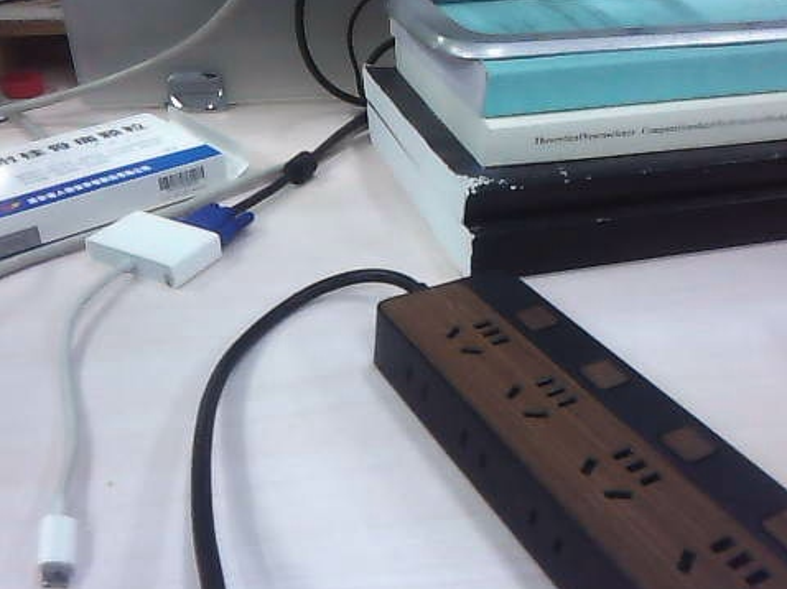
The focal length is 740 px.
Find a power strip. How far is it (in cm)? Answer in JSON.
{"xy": [713, 583], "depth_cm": 20.9}
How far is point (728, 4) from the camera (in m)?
0.470
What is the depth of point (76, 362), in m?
0.336
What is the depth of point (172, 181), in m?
0.454
